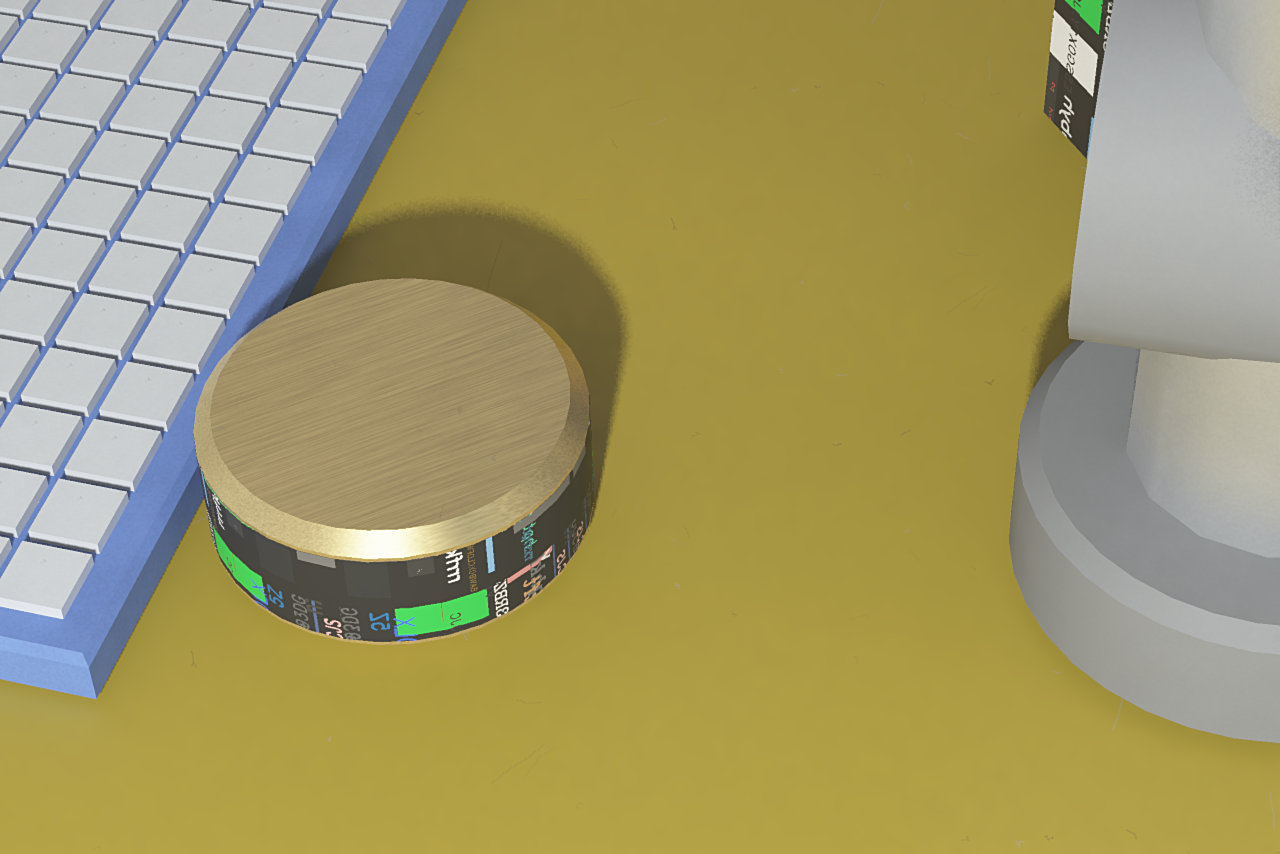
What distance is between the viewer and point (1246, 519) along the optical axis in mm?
552

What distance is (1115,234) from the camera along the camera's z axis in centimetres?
49.8

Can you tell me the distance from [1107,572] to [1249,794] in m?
0.053

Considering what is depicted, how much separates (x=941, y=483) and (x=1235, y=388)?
104mm

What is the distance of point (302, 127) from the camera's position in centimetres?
68.9

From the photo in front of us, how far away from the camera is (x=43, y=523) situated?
0.595 meters

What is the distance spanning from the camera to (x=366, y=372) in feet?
1.969

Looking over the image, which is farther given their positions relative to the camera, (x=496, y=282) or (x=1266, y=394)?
(x=496, y=282)

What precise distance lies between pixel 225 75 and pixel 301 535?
0.178 m

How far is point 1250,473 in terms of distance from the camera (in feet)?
1.784

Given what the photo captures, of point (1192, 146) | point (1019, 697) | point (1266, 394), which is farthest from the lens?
point (1019, 697)

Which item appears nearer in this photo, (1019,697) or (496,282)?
(1019,697)

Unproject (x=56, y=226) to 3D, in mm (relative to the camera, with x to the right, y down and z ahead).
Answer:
(-140, -48, 667)

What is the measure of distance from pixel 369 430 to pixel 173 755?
79mm

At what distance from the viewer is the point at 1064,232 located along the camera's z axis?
0.681m

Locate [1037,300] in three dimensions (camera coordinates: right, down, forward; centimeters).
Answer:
(9.5, -3.0, 66.4)

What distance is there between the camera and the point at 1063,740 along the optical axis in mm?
569

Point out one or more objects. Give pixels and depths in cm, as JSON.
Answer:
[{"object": "can", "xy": [396, 460], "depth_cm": 58.1}]
